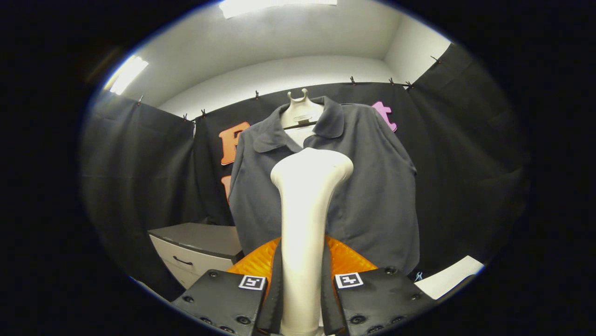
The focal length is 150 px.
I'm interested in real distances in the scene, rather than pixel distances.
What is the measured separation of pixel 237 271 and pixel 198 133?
4.961 feet

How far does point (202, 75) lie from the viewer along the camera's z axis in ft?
5.191

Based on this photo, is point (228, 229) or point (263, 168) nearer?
point (263, 168)

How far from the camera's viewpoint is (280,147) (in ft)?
1.150

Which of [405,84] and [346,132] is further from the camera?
[405,84]

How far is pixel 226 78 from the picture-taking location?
5.371 ft

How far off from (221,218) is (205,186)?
1.097 ft

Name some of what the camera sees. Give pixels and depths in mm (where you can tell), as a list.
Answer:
- mannequin (301,112): 396 mm
- dark grey shirt (373,186): 297 mm
- white garment steamer (309,205)
- grey drawer cabinet (195,247): 338 mm

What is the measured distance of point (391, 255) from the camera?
25.1 centimetres

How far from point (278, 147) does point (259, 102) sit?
993mm

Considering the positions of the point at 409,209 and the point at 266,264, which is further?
the point at 409,209

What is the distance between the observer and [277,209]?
0.327 meters

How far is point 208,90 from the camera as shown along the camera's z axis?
1.634 m

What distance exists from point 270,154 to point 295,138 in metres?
0.073

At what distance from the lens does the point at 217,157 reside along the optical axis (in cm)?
108.5

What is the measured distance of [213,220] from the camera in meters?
1.081

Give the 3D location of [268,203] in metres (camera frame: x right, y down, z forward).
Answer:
(-0.075, 0.075, 0.334)

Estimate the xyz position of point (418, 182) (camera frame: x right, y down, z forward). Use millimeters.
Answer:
(760, 64, 783)
